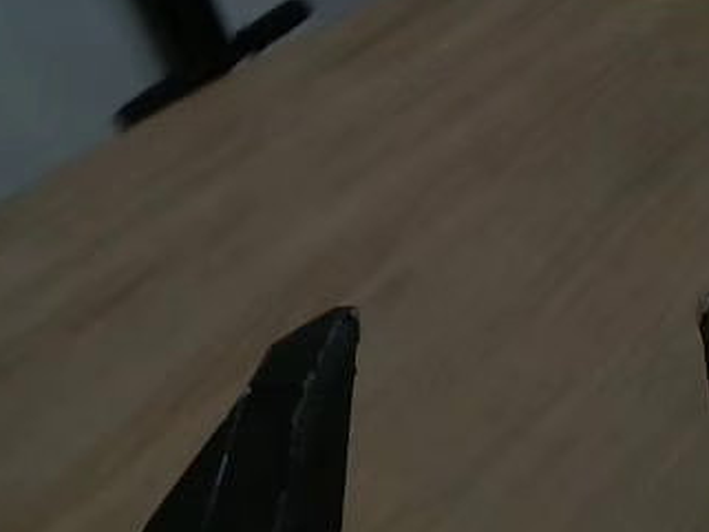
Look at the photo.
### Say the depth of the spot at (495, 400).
about 26.2 cm

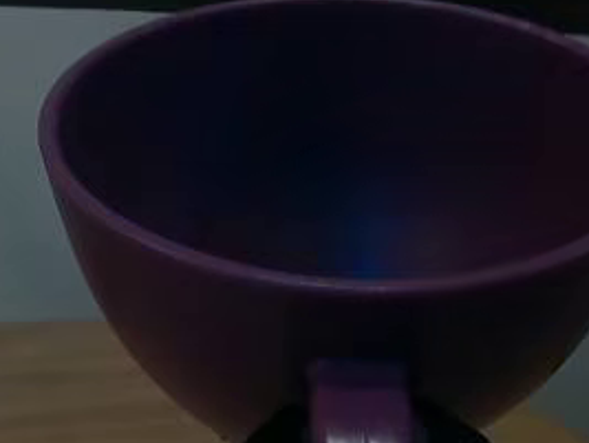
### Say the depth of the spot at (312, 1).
about 16.9 cm

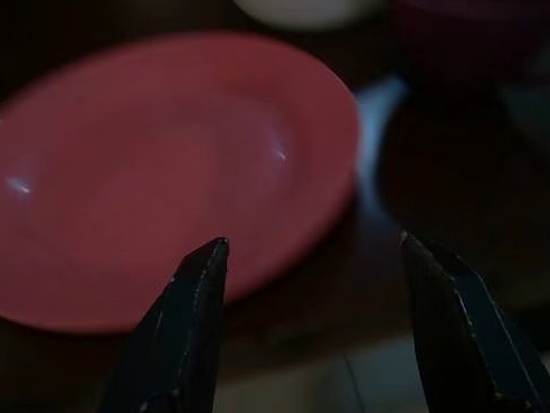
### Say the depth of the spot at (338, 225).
about 21.4 cm

